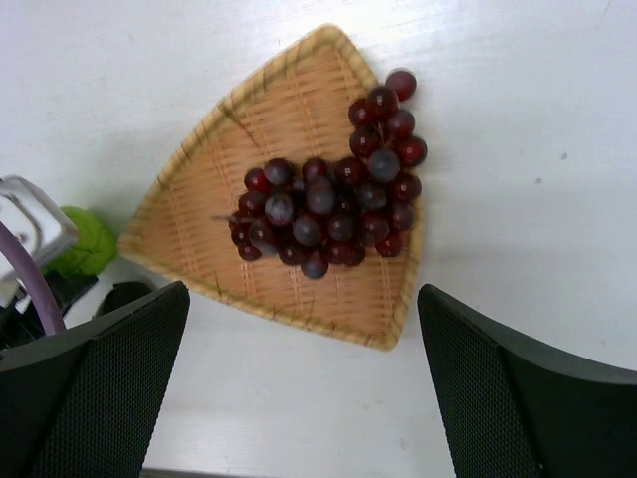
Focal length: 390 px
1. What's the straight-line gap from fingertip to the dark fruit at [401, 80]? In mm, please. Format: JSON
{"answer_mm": 164}
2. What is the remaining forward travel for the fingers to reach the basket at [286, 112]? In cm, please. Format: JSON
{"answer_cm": 17.1}
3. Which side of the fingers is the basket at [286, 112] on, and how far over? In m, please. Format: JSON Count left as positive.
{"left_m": 0.019}
